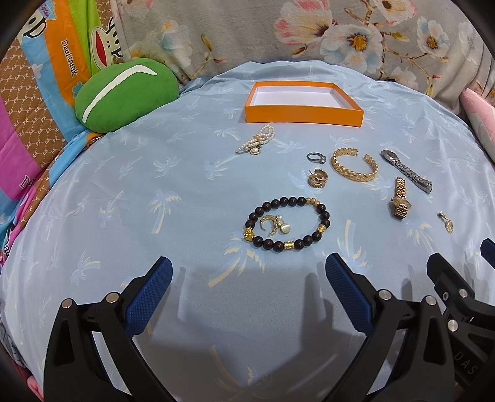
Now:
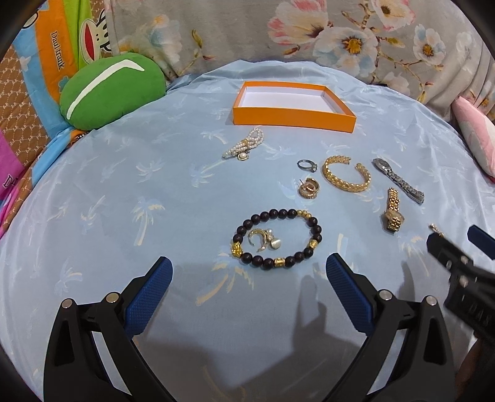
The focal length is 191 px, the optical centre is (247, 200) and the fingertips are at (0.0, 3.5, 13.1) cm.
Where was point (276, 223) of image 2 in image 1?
[286, 210]
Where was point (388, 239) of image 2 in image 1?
[396, 226]
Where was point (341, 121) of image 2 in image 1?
[349, 115]
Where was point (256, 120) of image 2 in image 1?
[267, 117]
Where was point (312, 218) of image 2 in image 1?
[320, 205]
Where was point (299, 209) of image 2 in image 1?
[308, 197]
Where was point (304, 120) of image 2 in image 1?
[314, 116]
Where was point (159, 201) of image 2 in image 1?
[176, 193]
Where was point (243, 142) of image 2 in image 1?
[255, 137]
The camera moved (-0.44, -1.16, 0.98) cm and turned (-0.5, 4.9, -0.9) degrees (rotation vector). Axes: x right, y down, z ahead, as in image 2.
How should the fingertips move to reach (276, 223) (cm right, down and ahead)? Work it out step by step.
Same point in image 1: (286, 210)
Lens distortion: small
With the camera's turn undone = (286, 210) rotated by (0.5, -4.9, 0.9) degrees = (269, 209)
Disparity in y = 209 - 223 = -14 px
Pixels from centre = 209 - 200 = 9 px
Depth = (focal length × move down - pixels from centre × move ahead) / disparity = (191 × (-1.16) - 9 × 0.98) / (-14) = (-221.56 - 8.82) / (-14) = -230.38 / (-14) = 16.5 cm
Right of the camera = (x - centre x) × depth / focal length = (276 - 247) × 16.5 / 191 = 2.5 cm
Down from the camera = (y - centre y) × depth / focal length = (223 - 200) × 16.5 / 191 = 2.0 cm
From the fingertips = (right, down, depth) - fingertips = (2.5, 2.0, 16.5) - (0.0, 3.5, 13.1) = (2.5, -1.5, 3.4) cm
If I closed now, would that point be between the fingertips? no
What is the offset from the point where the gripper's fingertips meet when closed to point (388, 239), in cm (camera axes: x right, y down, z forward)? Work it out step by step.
Same point in image 1: (396, 226)
Lens distortion: too large to triangulate
Estimated depth ≈ 13.8 cm
Right of the camera ≈ 13.0 cm
Down from the camera ≈ 3.6 cm
From the fingertips = (right, down, depth) - fingertips = (13.0, 3.6, 13.8) - (0.0, 3.5, 13.1) = (13.0, 0.1, 0.7) cm
If I closed now, would that point be between the fingertips? no
